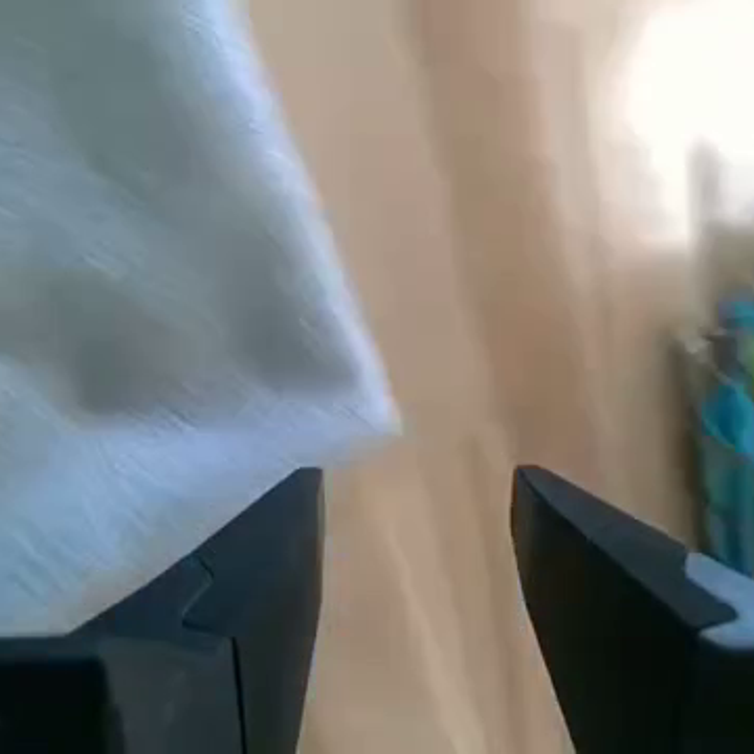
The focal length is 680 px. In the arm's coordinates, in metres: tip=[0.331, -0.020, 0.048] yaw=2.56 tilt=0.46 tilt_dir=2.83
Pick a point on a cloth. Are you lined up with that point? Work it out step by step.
Cloth: pixel (26, 348)
Going straight down, the gripper lands at: (291, 403)
Gap right in the image ≈ -0.055 m
Gap up in the image ≈ 0.019 m
Image right, in the arm's axes = (cos(yaw), sin(yaw)) = (cos(2.56), sin(2.56)) = (-0.836, 0.549)
Image up, in the arm's axes = (-sin(yaw), cos(yaw)) = (-0.549, -0.836)
Move = gap right × image right + gap up × image up = -0.055 × (-0.836, 0.549) + 0.019 × (-0.549, -0.836) = (0.036, -0.046) m
Goal = tip + move = (0.331, -0.020) + (0.036, -0.046) = (0.367, -0.066) m
Length of the move = √(0.036² + (-0.046)²) = 0.058 m
Lined up (within 0.02 m)? 0.058 ≥ 0.02, so no
